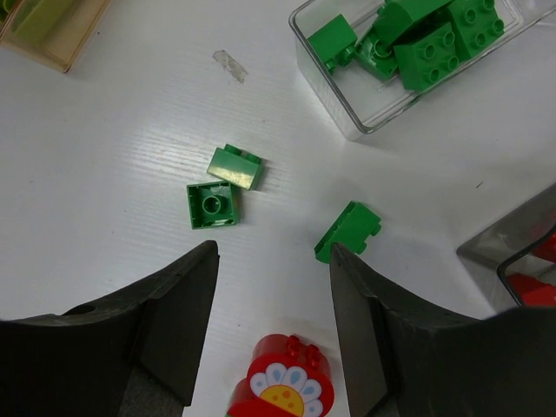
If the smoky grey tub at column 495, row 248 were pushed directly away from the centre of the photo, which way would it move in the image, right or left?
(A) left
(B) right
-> B
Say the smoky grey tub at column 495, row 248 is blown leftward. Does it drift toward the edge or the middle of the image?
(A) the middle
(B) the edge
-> A
